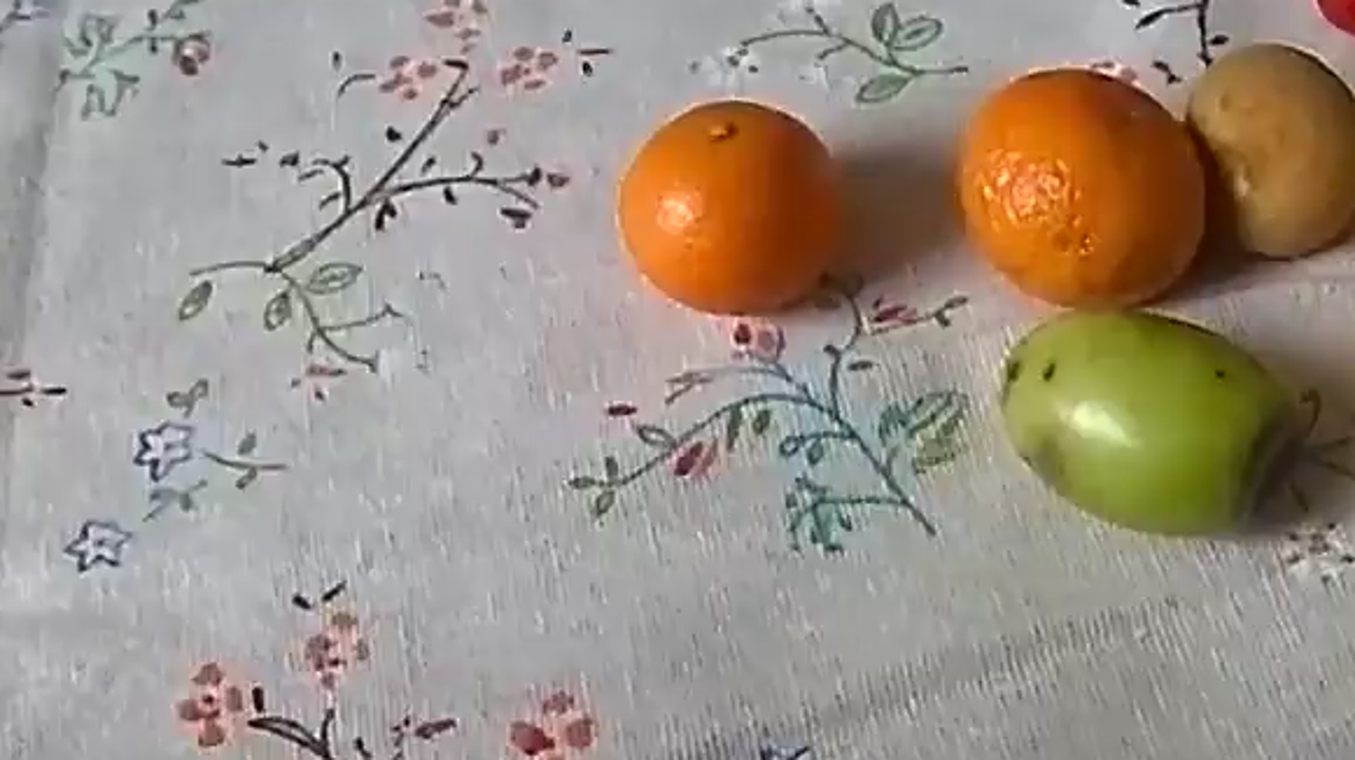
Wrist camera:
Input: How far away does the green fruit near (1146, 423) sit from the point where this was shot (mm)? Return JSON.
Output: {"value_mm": 201}
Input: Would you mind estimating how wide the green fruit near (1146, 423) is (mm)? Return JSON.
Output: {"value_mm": 34}
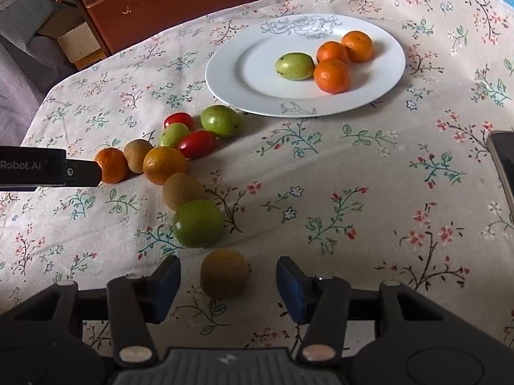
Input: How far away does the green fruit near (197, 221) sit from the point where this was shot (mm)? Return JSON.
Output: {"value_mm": 187}
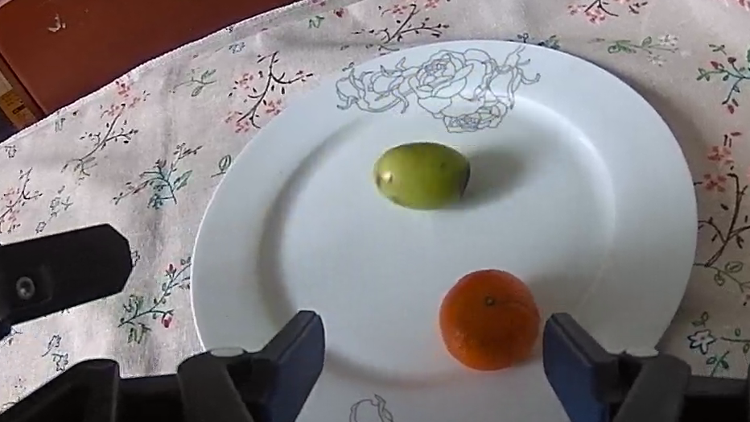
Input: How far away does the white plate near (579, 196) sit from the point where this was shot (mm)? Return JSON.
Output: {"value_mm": 229}
